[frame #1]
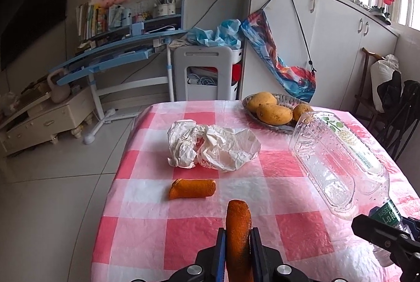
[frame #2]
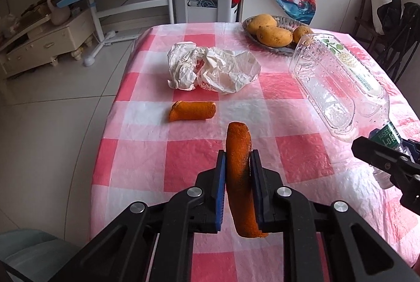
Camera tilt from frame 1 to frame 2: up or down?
Down.

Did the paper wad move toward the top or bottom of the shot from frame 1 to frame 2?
Top.

